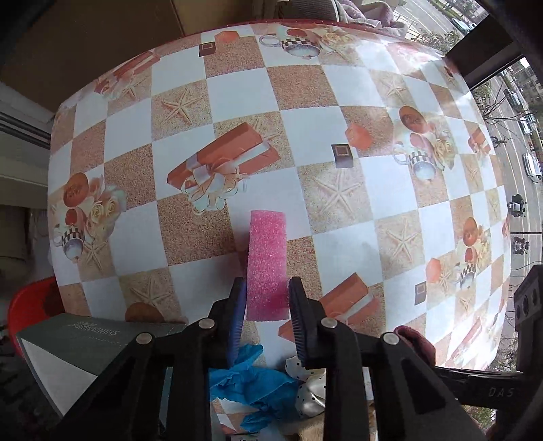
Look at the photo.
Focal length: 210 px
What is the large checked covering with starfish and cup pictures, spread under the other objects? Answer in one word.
Tablecloth

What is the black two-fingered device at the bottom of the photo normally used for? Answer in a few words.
Gripping and picking up objects

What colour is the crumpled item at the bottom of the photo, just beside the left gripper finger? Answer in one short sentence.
The crumpled item is bright blue.

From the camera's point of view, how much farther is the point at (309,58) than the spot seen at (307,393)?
Along the depth axis, the point at (309,58) lies beyond the spot seen at (307,393) by 0.04m.

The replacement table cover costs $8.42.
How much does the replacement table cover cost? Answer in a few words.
$8.42

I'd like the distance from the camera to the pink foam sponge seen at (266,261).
Measured from the camera, the pink foam sponge seen at (266,261) is 0.13m away.

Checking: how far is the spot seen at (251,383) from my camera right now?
From where the picture was taken, the spot seen at (251,383) is about 0.15m away.

